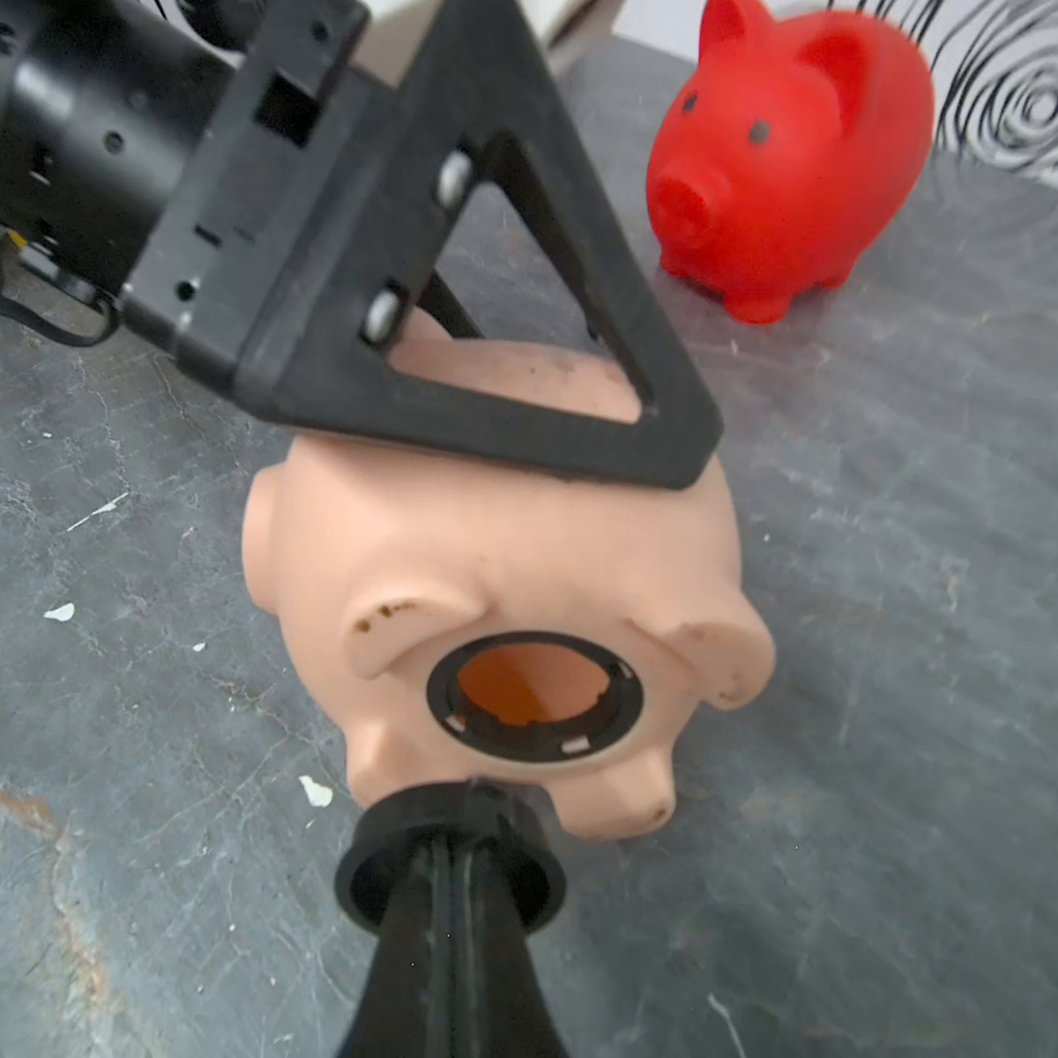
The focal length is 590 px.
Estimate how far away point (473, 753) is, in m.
0.129
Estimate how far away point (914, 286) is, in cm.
30.1
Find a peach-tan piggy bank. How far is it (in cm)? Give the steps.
Pixel: (519, 619)
Opposite edges: (282, 626), (774, 654)
Size in the image = sqrt((774 - 282)**2 + (654 - 626)**2) = 493 px
Real size ~ 9.2 cm
Depth = focal length * real size / size in the image = 590 * 9.2 / 493 = 11.0 cm
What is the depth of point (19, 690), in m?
0.196
